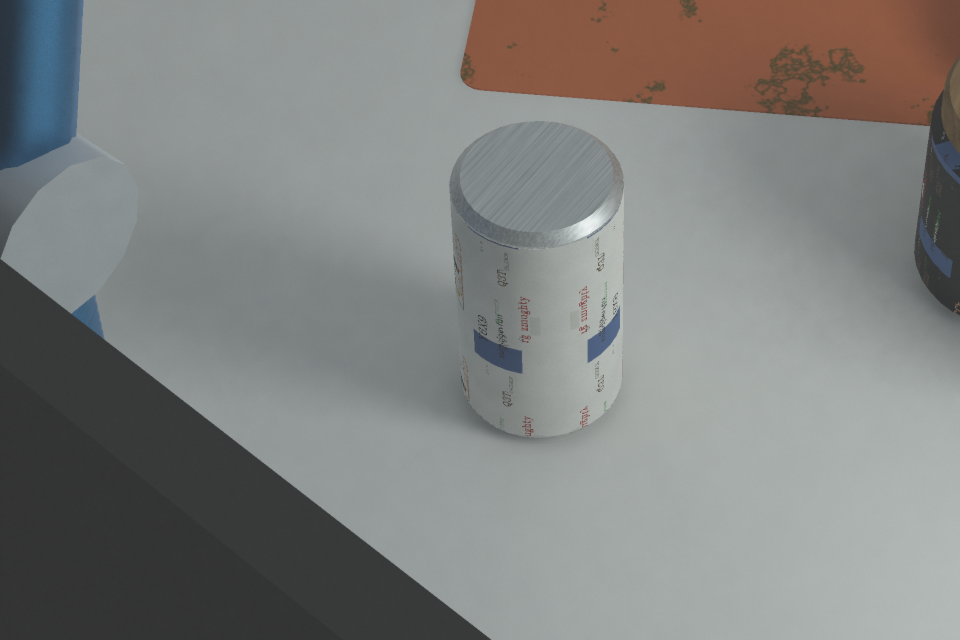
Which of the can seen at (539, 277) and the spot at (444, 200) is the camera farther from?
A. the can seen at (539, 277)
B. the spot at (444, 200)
B
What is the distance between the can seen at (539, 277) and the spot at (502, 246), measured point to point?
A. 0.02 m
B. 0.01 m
A
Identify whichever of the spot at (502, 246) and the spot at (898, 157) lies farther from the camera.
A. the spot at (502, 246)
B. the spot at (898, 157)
B
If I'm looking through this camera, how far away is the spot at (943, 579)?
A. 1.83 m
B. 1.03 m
B
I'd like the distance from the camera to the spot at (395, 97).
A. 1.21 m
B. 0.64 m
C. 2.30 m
A
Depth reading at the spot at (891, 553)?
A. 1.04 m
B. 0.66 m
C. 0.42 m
A
